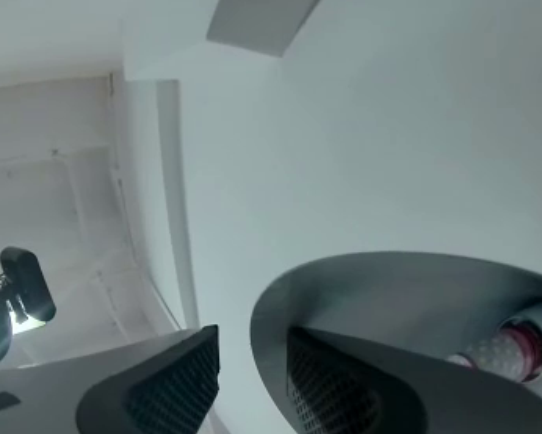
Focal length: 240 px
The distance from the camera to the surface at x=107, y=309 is 184.4 cm.
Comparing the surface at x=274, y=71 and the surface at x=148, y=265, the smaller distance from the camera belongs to the surface at x=274, y=71.
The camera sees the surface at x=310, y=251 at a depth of 40.4 cm.
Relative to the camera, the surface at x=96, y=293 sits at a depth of 172.4 cm.
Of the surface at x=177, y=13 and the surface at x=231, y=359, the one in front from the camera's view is the surface at x=177, y=13.
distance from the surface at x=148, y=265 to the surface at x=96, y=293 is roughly 88.7 cm
